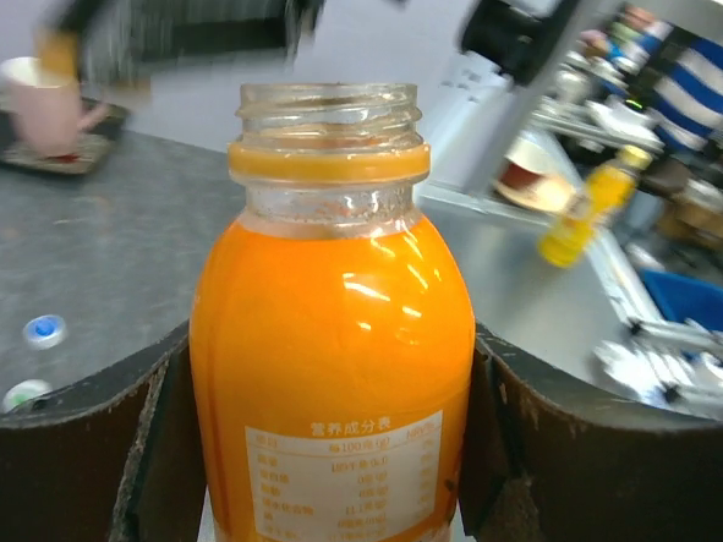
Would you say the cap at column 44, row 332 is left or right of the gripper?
left

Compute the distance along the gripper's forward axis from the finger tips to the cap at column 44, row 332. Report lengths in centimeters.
~16.1 cm

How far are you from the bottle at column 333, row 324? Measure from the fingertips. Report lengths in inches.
~2.7 in

